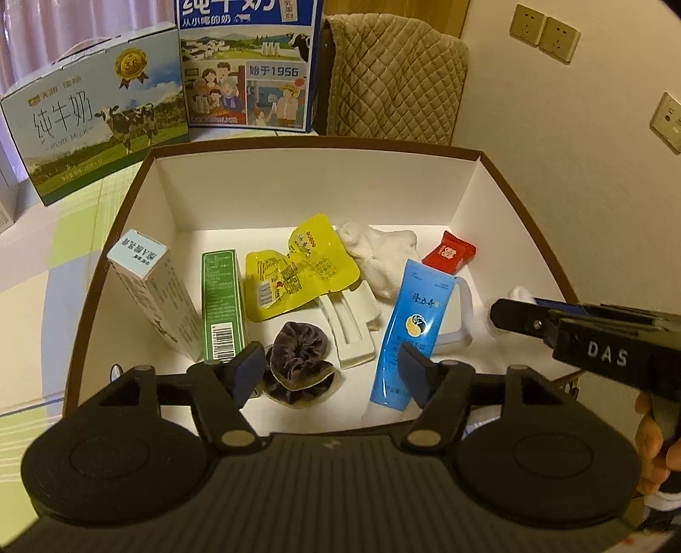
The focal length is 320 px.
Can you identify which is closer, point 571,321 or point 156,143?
point 571,321

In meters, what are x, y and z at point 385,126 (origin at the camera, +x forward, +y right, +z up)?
(0.674, 0.122, 0.334)

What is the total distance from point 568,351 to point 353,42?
59.8 centimetres

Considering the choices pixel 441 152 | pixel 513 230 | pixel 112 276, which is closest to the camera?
pixel 112 276

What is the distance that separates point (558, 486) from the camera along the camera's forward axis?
37mm

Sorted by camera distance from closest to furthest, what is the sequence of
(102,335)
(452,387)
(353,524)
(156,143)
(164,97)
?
1. (353,524)
2. (452,387)
3. (102,335)
4. (164,97)
5. (156,143)

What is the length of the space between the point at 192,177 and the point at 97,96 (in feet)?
0.769

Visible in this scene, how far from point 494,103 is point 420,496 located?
0.849m

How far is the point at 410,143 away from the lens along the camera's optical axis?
0.959 ft

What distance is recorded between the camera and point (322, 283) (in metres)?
0.283

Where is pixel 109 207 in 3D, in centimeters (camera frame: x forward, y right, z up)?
(35.6, -31.0, 8.9)

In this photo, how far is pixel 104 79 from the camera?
0.935ft

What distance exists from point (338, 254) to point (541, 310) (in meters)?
0.176

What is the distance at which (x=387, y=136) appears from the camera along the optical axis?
27.48 inches

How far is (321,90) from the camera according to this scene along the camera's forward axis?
540 mm

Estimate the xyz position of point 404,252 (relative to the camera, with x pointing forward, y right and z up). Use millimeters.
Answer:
(266, 61, 16)

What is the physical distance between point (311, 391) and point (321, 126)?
0.535 metres

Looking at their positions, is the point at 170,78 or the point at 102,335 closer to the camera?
the point at 102,335

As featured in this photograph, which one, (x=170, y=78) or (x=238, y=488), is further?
(x=170, y=78)

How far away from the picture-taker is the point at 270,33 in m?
0.358

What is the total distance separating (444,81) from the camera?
0.647 metres

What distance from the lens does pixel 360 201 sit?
0.344 m

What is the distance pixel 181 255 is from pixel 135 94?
25.8 centimetres
